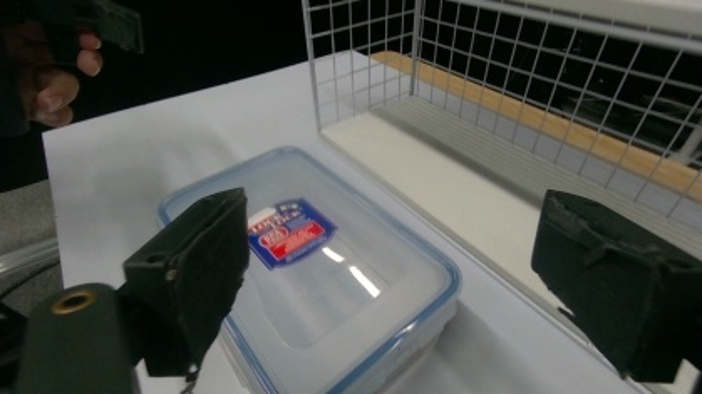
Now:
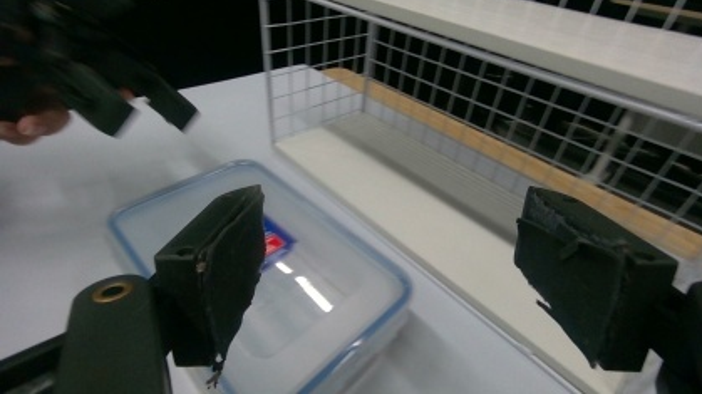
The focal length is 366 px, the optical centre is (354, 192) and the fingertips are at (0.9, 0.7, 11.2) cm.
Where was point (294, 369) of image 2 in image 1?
[333, 360]
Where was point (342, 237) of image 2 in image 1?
[386, 223]
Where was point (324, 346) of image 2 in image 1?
[366, 335]
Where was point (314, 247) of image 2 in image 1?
[356, 233]
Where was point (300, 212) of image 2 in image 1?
[342, 198]
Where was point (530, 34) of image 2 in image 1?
out of view
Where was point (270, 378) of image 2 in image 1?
[307, 369]
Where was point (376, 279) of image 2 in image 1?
[421, 267]
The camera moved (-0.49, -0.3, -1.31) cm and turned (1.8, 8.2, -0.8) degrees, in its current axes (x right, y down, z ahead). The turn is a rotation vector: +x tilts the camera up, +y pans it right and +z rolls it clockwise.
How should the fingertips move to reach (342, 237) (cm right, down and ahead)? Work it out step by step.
Same point in image 1: (386, 223)
Lens distortion: small
Corrected for the turn = (386, 223) rotated by (-1.8, -8.2, 0.8) degrees = (333, 235)
Shift in x = 333 - 342 = -9 px, too small to triangulate
Depth by eye ≈ 24.9 cm
Right of the camera = (x - centre x) · depth / focal length = (342 - 354) · 24.9 / 366 = -0.8 cm
Down from the camera = (y - centre y) · depth / focal length = (237 - 192) · 24.9 / 366 = 3.1 cm
Offset = (right, down, depth) - fingertips = (-0.8, 3.1, 24.9) - (0.9, 0.7, 11.2) = (-1.7, 2.4, 13.7) cm
Between the fingers? no
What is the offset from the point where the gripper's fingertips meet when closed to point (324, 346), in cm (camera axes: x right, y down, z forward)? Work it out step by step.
Same point in image 1: (366, 335)
Lens distortion: small, but the point shifts too little to triangulate reliably
Depth by eye ≈ 18.7 cm
Right of the camera = (x - centre x) · depth / focal length = (324 - 354) · 18.7 / 366 = -1.5 cm
Down from the camera = (y - centre y) · depth / focal length = (346 - 192) · 18.7 / 366 = 7.9 cm
Offset = (right, down, depth) - fingertips = (-1.5, 7.9, 18.7) - (0.9, 0.7, 11.2) = (-2.4, 7.2, 7.5) cm
Between the fingers? no
